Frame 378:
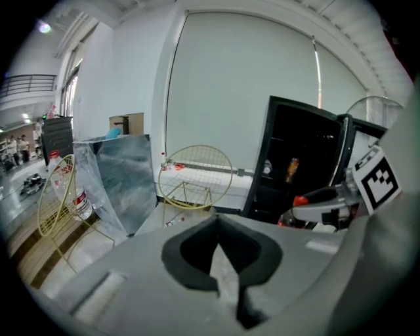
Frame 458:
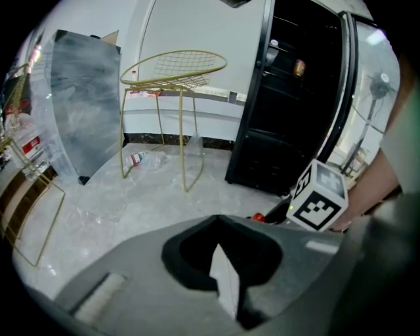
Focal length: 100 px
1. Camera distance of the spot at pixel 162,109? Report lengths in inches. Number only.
24.8
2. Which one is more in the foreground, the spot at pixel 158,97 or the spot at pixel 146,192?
spot at pixel 146,192
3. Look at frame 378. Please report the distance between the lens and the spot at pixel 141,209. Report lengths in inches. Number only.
29.9
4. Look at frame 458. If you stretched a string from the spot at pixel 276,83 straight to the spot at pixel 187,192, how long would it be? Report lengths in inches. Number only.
29.3
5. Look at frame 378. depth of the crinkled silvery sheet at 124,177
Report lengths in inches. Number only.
22.2
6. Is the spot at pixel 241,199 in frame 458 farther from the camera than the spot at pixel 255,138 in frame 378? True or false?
False.
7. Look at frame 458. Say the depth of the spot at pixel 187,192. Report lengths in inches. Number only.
17.8
